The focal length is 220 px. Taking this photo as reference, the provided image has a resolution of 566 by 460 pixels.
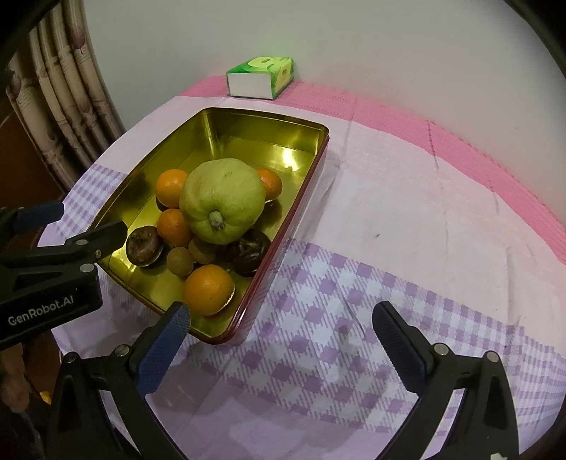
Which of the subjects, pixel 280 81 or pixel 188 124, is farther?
pixel 280 81

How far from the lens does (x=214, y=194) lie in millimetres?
123

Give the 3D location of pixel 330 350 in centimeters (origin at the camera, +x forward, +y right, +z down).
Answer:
(14.8, 3.8, 8.4)

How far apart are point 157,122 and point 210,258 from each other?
0.331 meters

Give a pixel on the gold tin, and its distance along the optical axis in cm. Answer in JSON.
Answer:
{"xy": [149, 159], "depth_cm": 19.5}

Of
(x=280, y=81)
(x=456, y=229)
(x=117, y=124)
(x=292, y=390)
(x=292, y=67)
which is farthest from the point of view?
(x=117, y=124)

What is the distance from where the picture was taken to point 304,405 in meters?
0.126

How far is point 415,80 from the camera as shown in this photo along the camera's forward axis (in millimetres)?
279

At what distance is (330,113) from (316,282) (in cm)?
29.2

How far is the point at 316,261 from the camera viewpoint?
0.184 metres

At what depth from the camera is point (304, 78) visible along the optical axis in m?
0.385

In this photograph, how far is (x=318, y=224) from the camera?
0.203m

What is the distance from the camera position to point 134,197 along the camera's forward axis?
0.640 ft

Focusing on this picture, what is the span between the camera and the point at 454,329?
14.6 centimetres

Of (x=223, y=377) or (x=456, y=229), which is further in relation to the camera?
(x=456, y=229)

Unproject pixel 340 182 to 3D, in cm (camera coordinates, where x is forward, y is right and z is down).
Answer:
(23.1, 6.7, -6.5)

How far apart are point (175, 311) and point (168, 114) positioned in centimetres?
41.0

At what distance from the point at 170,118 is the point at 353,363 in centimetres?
45.4
